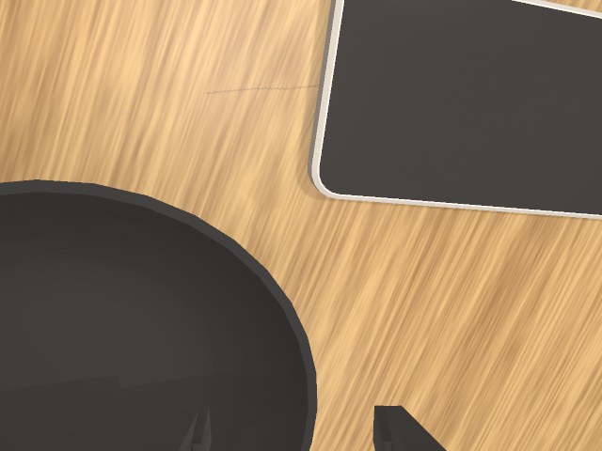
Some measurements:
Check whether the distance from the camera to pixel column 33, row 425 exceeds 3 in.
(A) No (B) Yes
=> B
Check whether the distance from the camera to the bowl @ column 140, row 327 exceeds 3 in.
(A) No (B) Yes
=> B
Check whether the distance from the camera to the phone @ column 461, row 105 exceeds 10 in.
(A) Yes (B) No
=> B
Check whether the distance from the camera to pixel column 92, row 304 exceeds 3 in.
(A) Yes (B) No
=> A
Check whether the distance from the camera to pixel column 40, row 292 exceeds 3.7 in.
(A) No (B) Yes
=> B
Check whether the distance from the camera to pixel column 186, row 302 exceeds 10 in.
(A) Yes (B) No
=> B
